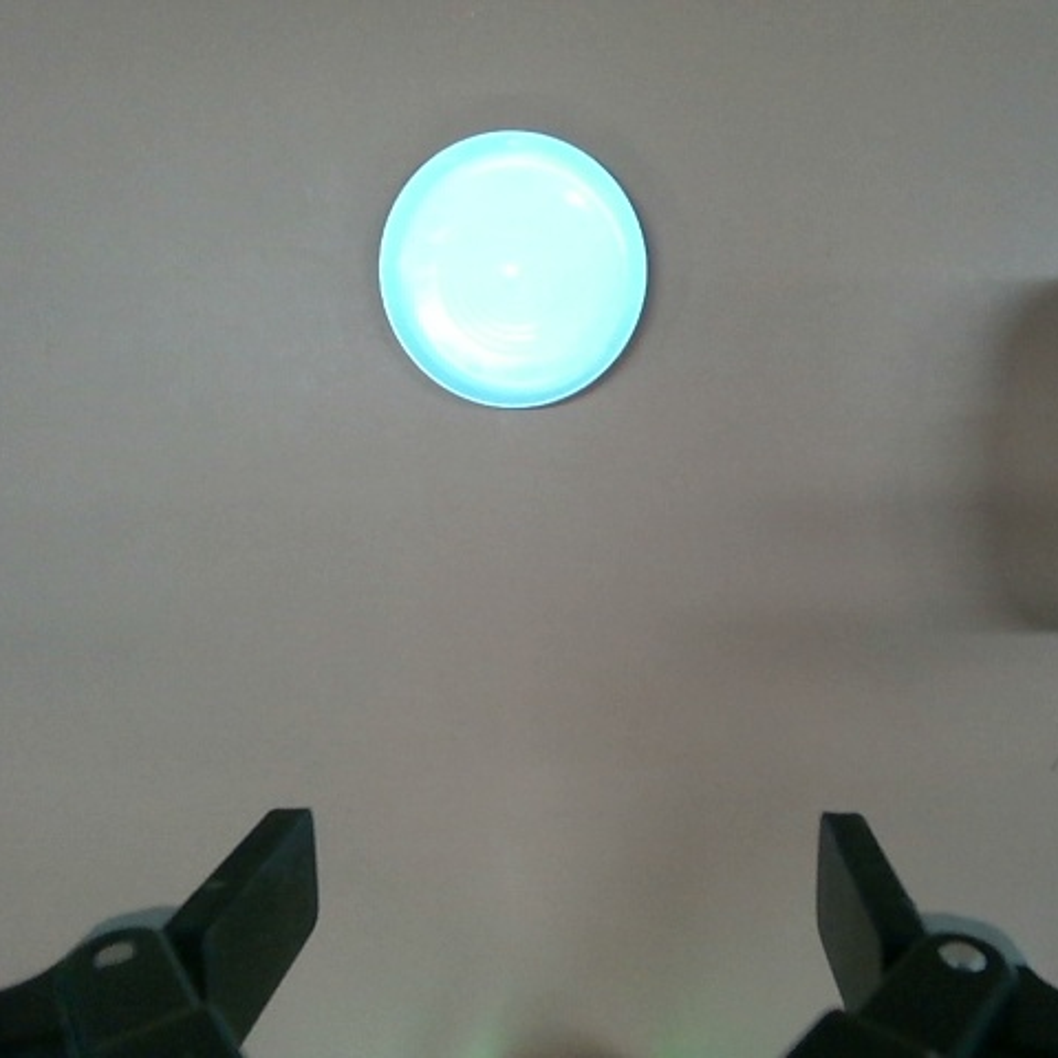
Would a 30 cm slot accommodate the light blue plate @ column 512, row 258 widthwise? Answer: yep
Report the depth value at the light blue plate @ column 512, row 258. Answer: The camera is 0.598 m from the light blue plate @ column 512, row 258.
